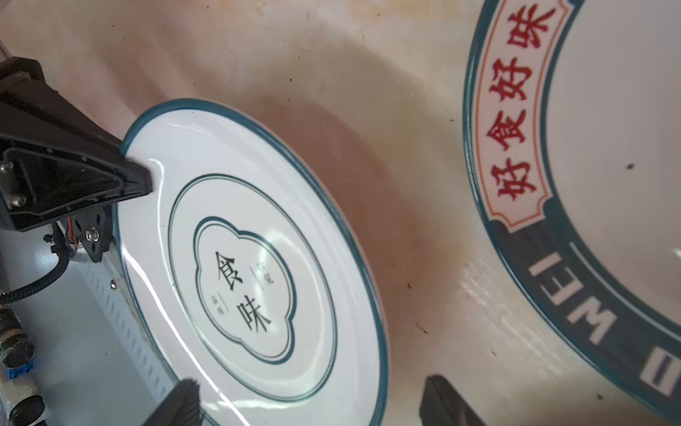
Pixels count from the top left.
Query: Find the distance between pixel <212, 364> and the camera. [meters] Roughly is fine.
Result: I'd say 0.22 m.
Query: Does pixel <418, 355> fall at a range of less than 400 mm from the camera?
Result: yep
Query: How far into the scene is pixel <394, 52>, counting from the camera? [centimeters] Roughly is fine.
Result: Roughly 16 cm from the viewpoint.
